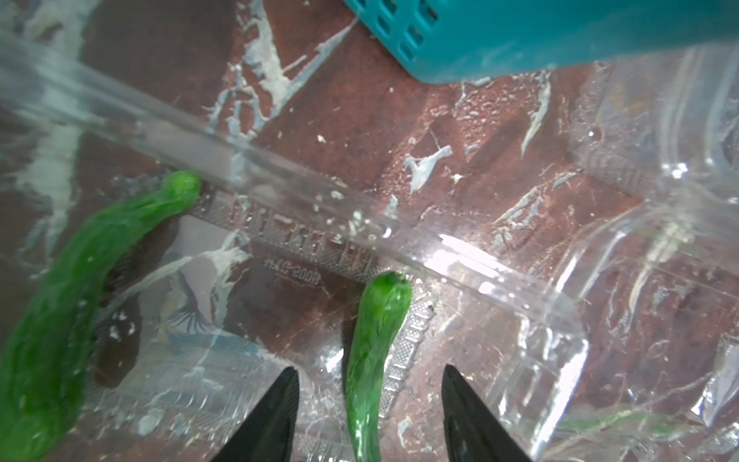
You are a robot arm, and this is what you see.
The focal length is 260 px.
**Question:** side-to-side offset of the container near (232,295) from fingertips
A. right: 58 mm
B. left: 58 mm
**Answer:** B

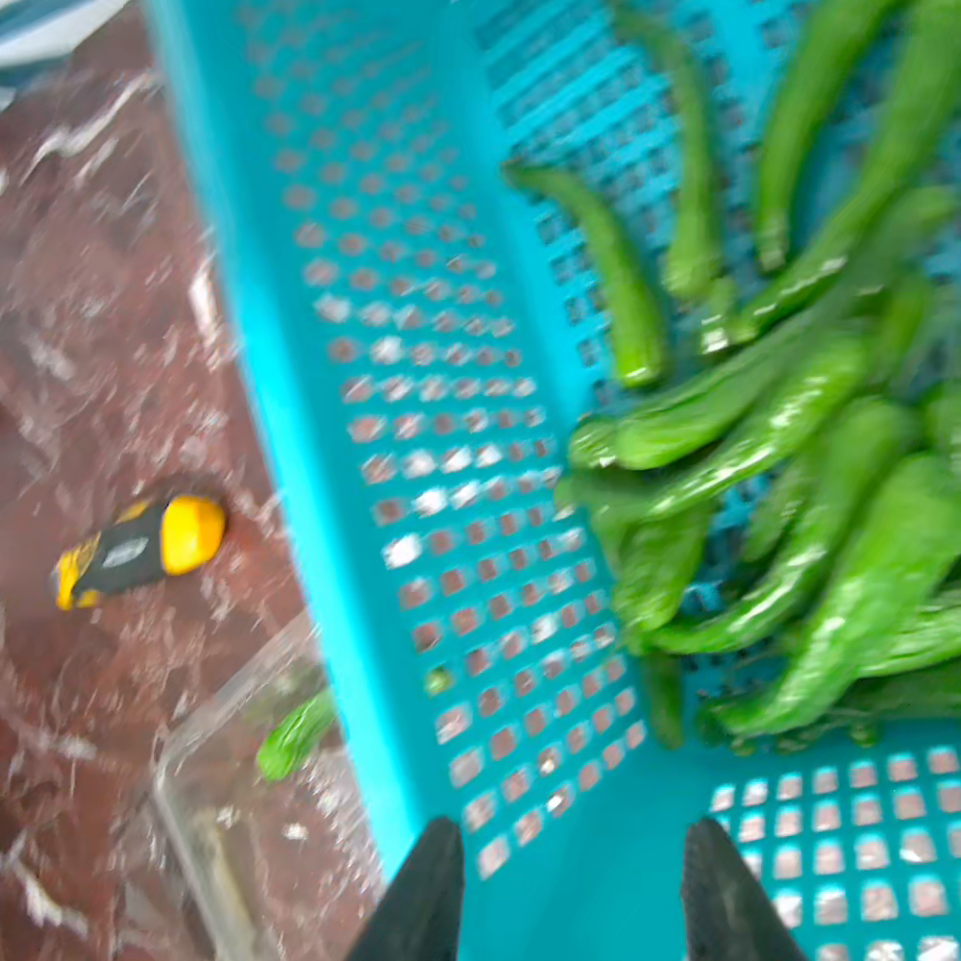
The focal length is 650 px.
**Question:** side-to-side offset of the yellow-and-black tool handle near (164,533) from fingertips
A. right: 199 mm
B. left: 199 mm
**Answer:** B

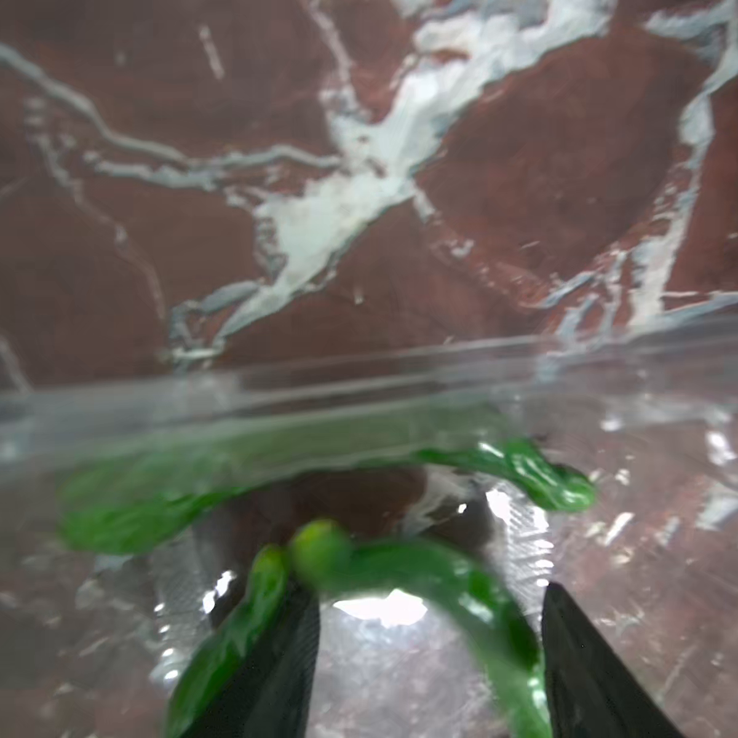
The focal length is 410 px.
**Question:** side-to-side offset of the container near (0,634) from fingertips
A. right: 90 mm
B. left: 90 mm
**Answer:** B

